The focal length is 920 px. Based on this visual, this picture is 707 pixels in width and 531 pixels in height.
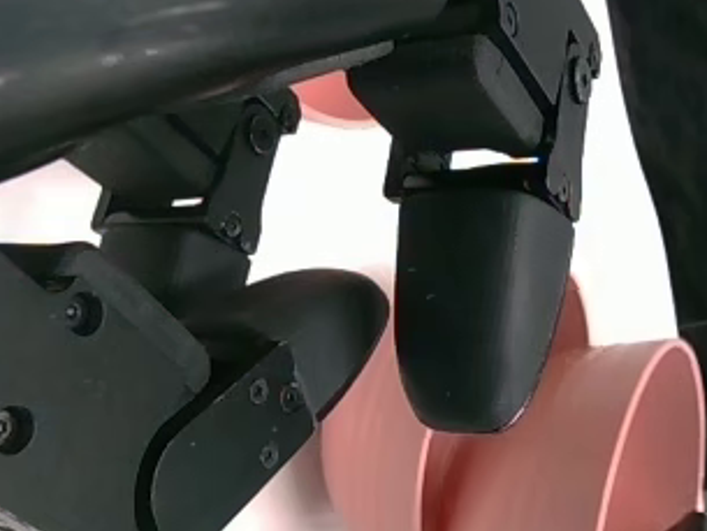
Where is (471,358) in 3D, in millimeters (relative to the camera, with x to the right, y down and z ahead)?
(17, 13, 128)

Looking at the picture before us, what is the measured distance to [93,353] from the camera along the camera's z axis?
9.1cm

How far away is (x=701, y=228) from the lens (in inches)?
36.88

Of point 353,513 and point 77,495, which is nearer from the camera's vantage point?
point 77,495

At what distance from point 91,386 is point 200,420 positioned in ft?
0.045

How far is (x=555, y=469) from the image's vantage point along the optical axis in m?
0.241

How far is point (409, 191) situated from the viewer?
13.8 centimetres

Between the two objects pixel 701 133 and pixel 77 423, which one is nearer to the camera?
pixel 77 423

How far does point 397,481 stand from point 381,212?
0.113m

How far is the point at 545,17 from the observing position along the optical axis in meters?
0.122

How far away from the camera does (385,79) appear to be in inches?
4.62

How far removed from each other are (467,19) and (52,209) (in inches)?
5.39

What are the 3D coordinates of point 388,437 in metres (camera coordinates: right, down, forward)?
(0.010, 0.049, 0.267)

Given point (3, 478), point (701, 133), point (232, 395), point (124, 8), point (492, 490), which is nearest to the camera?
point (124, 8)

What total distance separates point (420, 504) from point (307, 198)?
0.345 feet

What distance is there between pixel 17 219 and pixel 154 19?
16.1cm

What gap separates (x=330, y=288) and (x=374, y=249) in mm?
211

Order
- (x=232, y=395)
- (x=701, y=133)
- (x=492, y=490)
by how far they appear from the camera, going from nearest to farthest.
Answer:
(x=232, y=395) → (x=492, y=490) → (x=701, y=133)

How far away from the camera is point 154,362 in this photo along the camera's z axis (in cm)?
9.7

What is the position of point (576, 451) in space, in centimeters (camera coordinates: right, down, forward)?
(5.9, 4.9, 24.0)

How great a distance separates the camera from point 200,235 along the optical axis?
12.4 centimetres

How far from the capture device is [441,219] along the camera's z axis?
132 millimetres

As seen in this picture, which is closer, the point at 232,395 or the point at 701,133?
the point at 232,395
